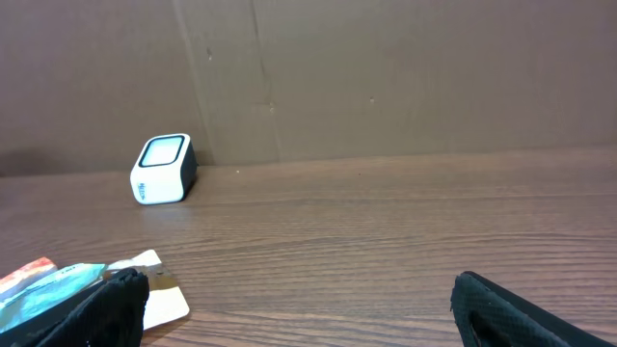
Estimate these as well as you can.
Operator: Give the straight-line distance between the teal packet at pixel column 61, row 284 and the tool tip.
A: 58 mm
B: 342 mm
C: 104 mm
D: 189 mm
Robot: B
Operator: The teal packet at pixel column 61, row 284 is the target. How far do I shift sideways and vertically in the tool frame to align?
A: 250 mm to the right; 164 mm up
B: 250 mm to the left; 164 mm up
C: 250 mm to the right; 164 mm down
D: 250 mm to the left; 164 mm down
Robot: D
